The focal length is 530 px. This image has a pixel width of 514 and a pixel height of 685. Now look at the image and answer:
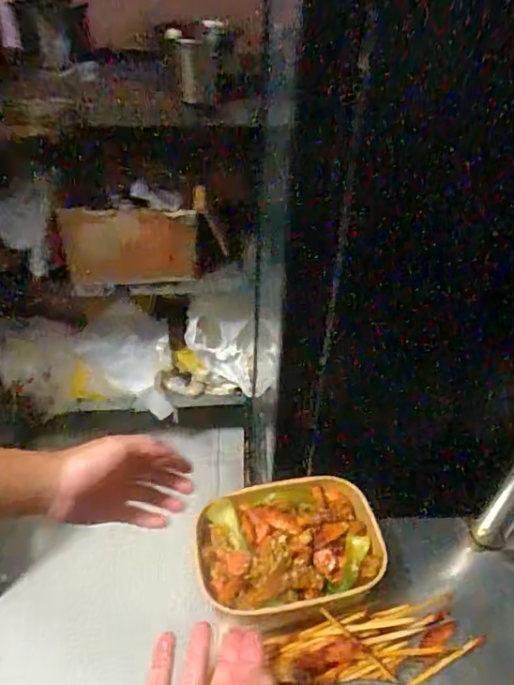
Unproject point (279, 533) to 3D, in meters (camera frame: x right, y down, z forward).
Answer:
(0.022, 0.183, 0.509)

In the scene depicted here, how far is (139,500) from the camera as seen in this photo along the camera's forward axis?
1.864 ft

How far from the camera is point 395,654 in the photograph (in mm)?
475

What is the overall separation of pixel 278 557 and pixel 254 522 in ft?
0.156

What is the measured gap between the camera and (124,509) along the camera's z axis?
56.3cm

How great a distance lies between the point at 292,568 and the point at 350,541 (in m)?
0.069

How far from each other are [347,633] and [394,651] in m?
0.046

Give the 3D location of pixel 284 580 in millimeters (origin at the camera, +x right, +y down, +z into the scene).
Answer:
(25, 211, 469)

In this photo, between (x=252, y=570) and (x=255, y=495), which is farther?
(x=255, y=495)

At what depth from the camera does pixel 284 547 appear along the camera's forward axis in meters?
0.488

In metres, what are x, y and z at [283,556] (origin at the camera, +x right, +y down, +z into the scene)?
(0.024, 0.195, 0.483)

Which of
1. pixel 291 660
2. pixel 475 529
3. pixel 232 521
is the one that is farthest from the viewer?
pixel 475 529

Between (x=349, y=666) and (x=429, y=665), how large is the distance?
0.077 m

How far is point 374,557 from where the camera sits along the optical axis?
0.487 m

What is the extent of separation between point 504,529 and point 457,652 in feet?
0.462

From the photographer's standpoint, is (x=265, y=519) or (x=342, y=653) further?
(x=265, y=519)

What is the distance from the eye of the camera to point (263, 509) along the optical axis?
530 millimetres

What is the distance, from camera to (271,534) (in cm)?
50.8

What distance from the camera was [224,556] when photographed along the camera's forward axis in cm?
50.0

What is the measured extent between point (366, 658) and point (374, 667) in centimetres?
1.0

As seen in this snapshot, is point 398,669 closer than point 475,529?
Yes

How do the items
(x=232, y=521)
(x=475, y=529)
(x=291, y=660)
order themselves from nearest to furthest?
(x=291, y=660)
(x=232, y=521)
(x=475, y=529)

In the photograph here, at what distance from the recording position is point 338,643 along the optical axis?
1.544 ft
